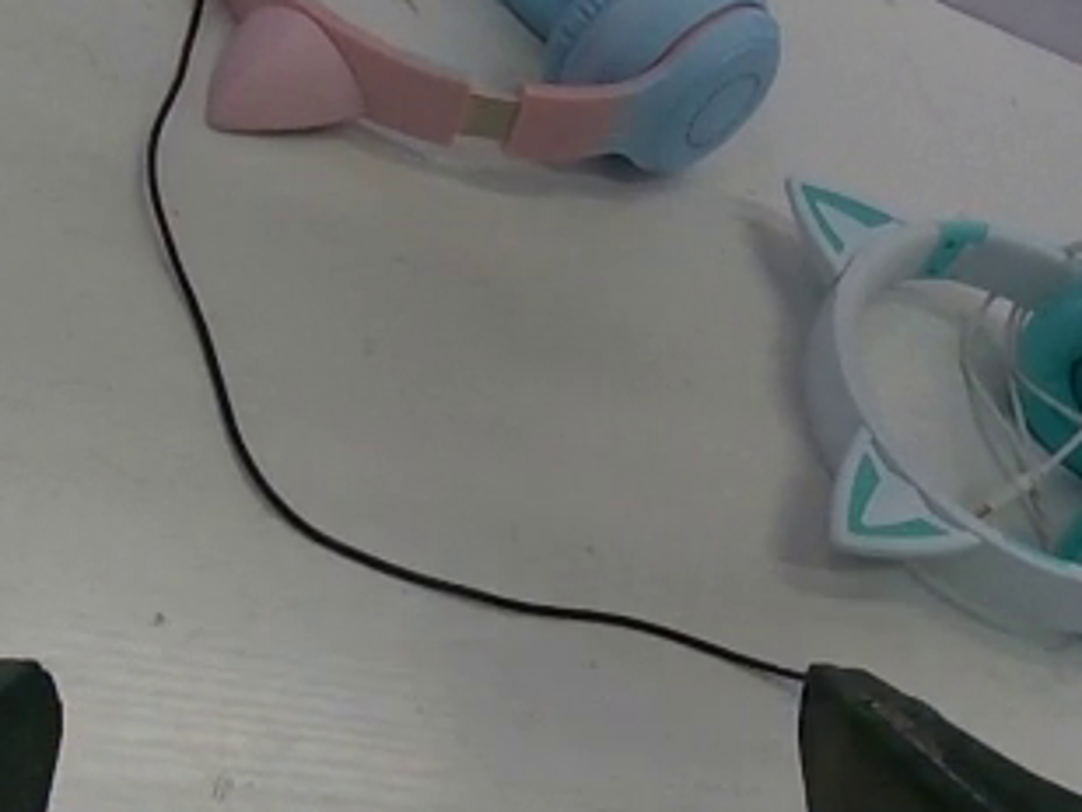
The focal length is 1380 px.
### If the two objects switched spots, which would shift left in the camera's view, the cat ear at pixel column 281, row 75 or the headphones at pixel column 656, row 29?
The headphones

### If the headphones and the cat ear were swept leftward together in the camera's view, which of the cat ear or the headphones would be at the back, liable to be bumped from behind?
The headphones

